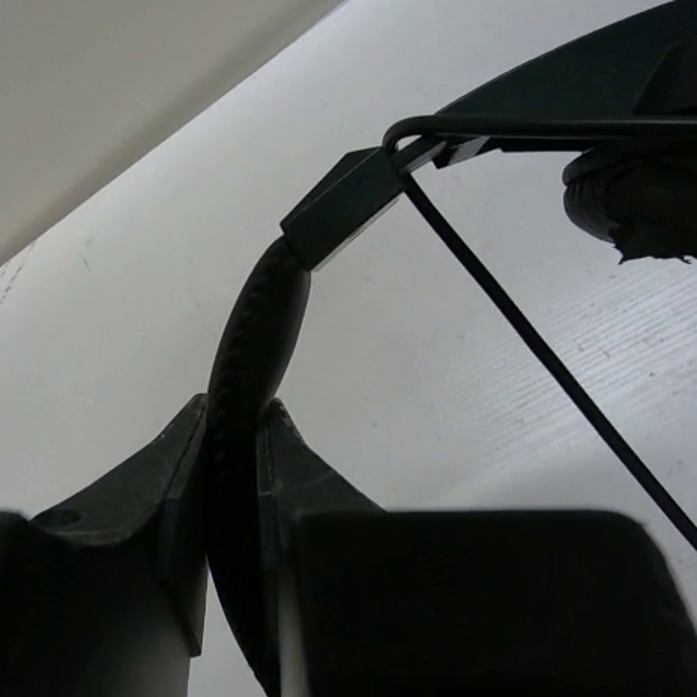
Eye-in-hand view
Prompt: Give me the range from the camera to the matte black slider block near (361, 185). I need it in m.
Response: 0.117 meters

Prompt: Estimate the matte black slider block near (361, 185)'s real width, not how big it looks in the image. I need it in m.
Response: 0.013 meters

Prompt: Can u tell how long the matte black slider block near (361, 185) is
I need it in m.
Response: 0.026 meters

